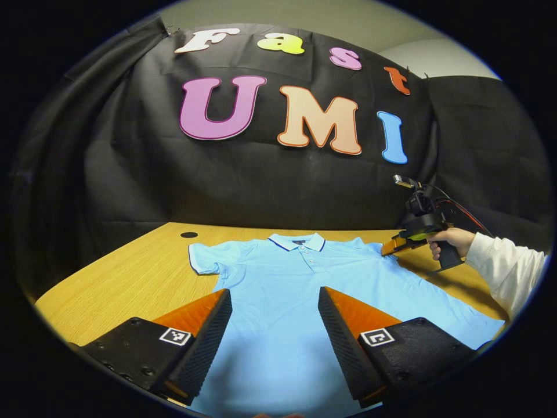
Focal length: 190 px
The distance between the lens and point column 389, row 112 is sixty-four centimetres.
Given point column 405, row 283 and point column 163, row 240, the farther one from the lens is point column 163, row 240.
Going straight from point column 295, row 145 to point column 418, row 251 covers fifty-seven centimetres.
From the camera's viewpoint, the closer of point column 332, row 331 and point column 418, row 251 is point column 332, row 331.
